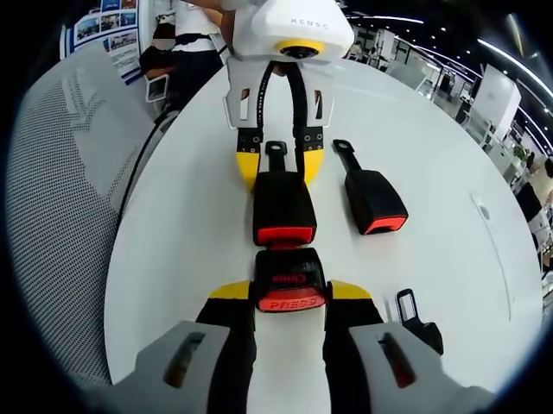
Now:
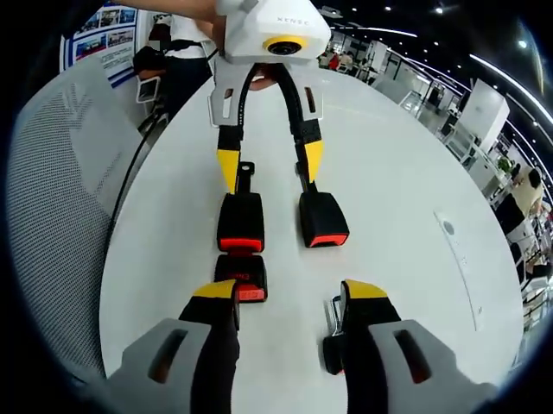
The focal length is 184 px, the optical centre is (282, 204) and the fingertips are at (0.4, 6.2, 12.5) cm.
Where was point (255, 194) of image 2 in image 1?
[295, 173]
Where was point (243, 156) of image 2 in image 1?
[270, 137]
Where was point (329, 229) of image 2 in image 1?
[386, 212]
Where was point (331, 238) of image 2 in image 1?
[388, 222]
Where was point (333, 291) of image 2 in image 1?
[398, 284]
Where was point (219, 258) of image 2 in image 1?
[259, 252]
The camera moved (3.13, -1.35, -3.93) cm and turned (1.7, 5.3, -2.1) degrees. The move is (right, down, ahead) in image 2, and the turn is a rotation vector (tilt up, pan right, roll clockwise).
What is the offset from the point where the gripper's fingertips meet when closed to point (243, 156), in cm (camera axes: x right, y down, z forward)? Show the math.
Same point in image 1: (270, 137)
Lens distortion: too large to triangulate
Depth by eye ≈ 30.2 cm
Right of the camera ≈ -6.7 cm
Down from the camera ≈ -8.3 cm
Offset = (right, down, depth) - fingertips = (-6.7, -8.3, 30.2) - (0.4, 6.2, 12.5) = (-7.1, -14.5, 17.7) cm
Between the fingers? no
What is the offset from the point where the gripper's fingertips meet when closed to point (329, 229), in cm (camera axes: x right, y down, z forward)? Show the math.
Same point in image 1: (386, 212)
Lens distortion: too large to triangulate
Depth by eye ≈ 19.9 cm
Right of the camera ≈ 5.3 cm
Down from the camera ≈ 2.8 cm
Offset = (right, down, depth) - fingertips = (5.3, 2.8, 19.9) - (0.4, 6.2, 12.5) = (4.9, -3.4, 7.4) cm
Between the fingers? no
